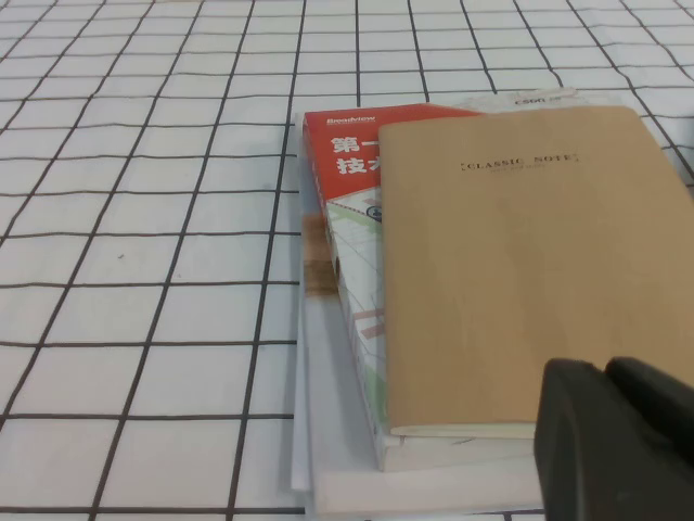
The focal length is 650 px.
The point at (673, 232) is 4.0 cm above the tabletop.
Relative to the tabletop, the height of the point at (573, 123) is 3.8 cm.
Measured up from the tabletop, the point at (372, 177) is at 2.8 cm.
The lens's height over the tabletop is 22.1 cm.
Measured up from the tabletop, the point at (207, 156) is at 0.0 cm.
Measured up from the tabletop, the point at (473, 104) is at 2.5 cm.
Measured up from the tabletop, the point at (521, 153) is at 3.9 cm.
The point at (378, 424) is 2.8 cm above the tabletop.
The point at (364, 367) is 2.7 cm above the tabletop.
